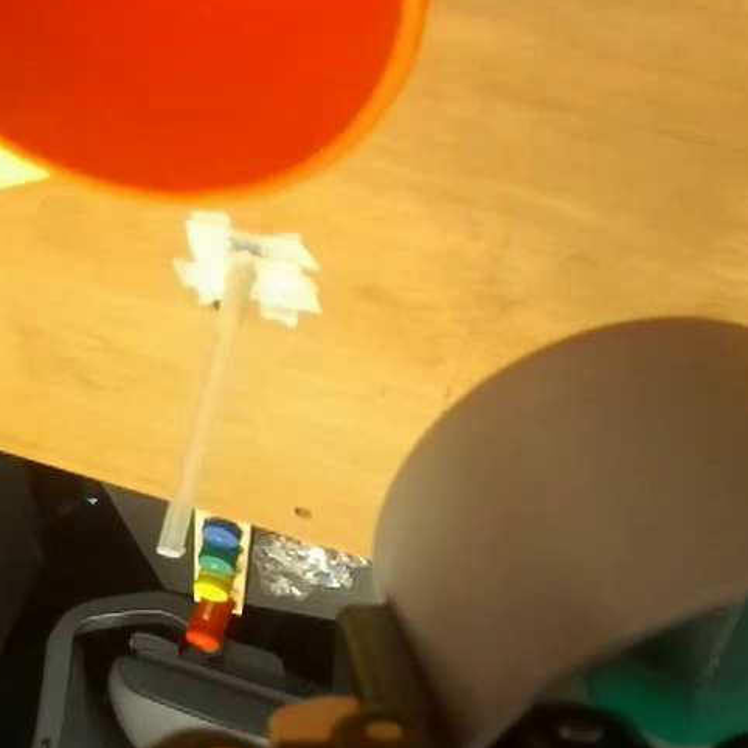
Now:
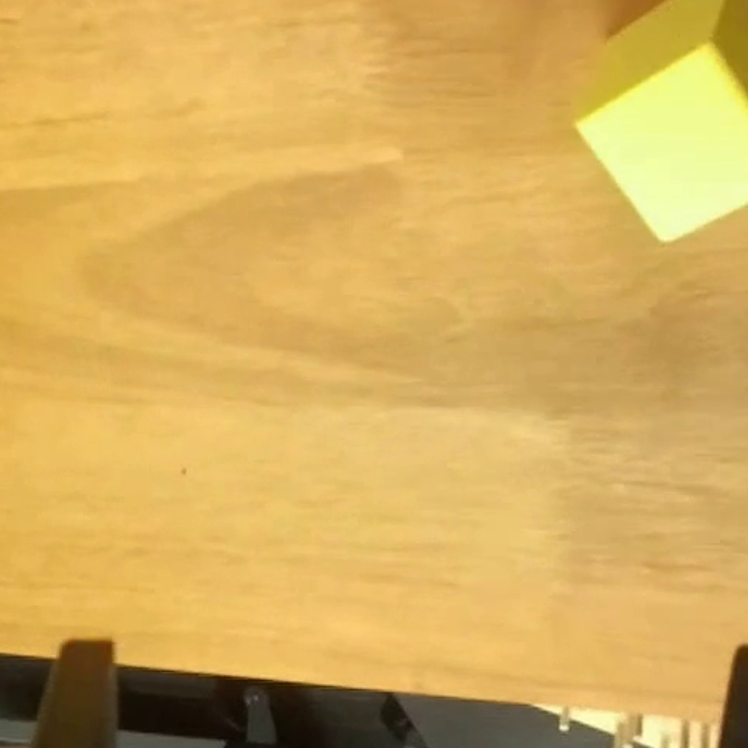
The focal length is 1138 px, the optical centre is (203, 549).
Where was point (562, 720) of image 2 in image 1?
hidden
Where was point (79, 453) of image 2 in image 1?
out of view
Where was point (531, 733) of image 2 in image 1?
hidden
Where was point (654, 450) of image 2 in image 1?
[63, 303]
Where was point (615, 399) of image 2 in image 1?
[29, 263]
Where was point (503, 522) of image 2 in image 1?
out of view
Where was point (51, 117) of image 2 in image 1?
out of view
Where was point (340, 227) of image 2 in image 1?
out of view
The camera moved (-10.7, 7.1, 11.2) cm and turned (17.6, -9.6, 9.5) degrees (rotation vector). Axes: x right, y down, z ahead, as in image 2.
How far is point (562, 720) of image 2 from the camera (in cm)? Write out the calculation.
Same point in image 1: hidden, so can't triangulate
Estimated depth ≈ 81.5 cm
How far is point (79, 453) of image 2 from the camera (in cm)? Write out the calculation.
Same point in image 1: out of view, so can't triangulate
Estimated depth ≈ 37.9 cm
